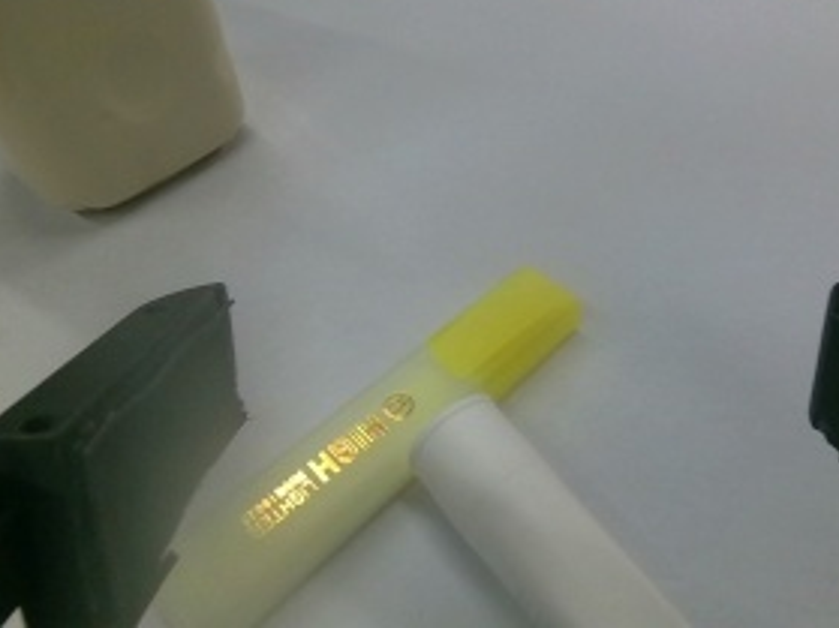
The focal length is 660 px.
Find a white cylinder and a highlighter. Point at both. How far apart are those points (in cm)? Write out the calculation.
White cylinder: pixel (515, 515), depth ~ 13.0 cm
Highlighter: pixel (257, 545), depth ~ 13.5 cm
Gap across the image ~ 5.4 cm
Depth gap = 13.5 - 13.0 = 0.5 cm
Straight-line distance = sqrt(gap across the image**2 + depth gap**2) = sqrt(5.4**2 + 0.5**2) = 5.4 cm
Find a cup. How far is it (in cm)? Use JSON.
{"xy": [46, 1], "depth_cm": 18.1}
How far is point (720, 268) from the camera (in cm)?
19.9
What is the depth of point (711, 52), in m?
0.285
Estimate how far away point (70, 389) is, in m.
0.067
